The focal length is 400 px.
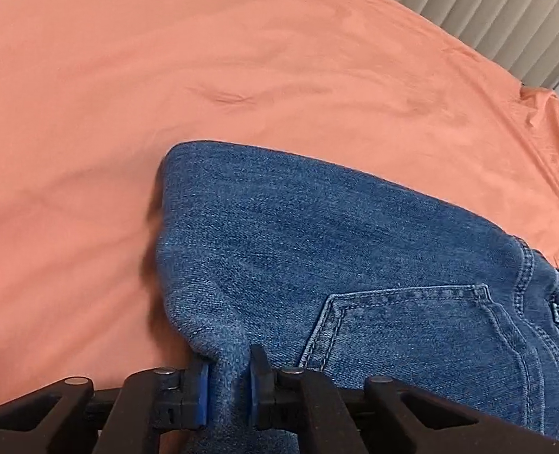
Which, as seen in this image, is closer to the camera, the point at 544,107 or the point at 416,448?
the point at 416,448

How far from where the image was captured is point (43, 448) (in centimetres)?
5.5

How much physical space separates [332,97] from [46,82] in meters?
0.242

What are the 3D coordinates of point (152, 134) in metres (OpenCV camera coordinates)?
(-0.073, -0.055, 0.228)

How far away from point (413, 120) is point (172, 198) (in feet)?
1.067

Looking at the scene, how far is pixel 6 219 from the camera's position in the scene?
0.156m

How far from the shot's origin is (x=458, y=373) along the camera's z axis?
168mm

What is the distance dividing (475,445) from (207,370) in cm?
8.0

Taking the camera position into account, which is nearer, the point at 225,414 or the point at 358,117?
the point at 225,414

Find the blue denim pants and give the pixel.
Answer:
(340, 269)

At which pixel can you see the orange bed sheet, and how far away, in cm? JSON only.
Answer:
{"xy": [42, 123], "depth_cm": 20.1}

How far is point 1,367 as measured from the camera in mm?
119

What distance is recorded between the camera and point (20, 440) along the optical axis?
56 mm

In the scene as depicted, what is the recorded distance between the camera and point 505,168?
0.476 meters

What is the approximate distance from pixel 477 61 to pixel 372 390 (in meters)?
0.994

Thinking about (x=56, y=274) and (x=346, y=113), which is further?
(x=346, y=113)

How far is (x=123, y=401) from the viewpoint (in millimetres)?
81

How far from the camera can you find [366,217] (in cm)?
20.6

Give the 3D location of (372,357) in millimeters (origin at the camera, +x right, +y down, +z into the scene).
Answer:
(39, 53, 160)
